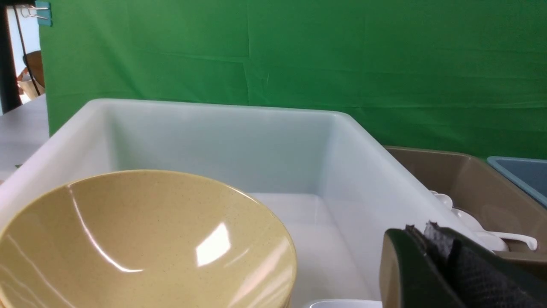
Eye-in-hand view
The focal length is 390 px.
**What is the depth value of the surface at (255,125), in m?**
0.637 metres

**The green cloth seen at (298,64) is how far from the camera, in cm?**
63.8 centimetres

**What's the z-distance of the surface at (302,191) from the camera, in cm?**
69.2 centimetres

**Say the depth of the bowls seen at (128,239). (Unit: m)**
0.385 metres

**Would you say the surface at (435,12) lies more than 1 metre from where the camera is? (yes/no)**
No

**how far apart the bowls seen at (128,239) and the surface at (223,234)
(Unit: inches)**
3.7 inches

